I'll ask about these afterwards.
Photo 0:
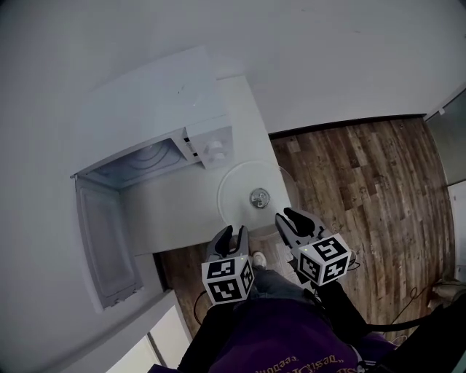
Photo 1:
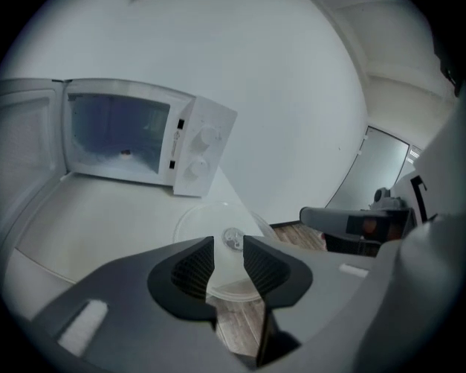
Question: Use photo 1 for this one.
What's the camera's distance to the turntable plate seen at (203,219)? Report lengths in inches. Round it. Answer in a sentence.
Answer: The turntable plate seen at (203,219) is at a depth of 11 inches.

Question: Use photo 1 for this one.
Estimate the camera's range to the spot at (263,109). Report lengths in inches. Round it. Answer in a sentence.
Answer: The distance between the lens and the spot at (263,109) is 23 inches.

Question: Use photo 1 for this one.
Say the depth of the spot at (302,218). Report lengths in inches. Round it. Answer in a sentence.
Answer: The distance between the lens and the spot at (302,218) is 5 inches.

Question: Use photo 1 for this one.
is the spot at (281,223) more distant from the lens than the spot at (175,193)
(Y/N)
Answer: Y

